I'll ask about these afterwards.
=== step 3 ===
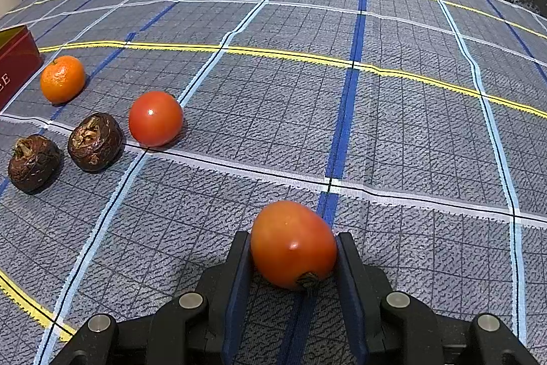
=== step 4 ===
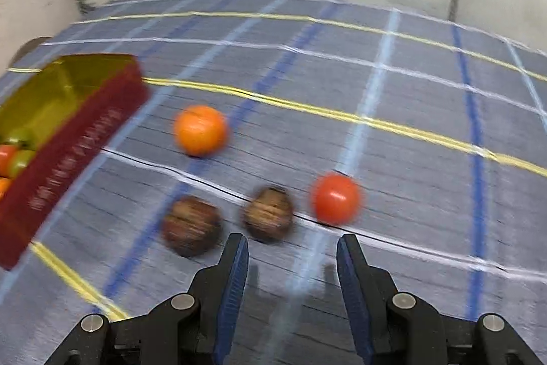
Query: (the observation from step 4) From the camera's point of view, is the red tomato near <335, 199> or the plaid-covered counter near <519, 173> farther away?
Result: the plaid-covered counter
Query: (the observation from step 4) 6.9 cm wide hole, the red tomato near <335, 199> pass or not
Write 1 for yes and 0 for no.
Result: 1
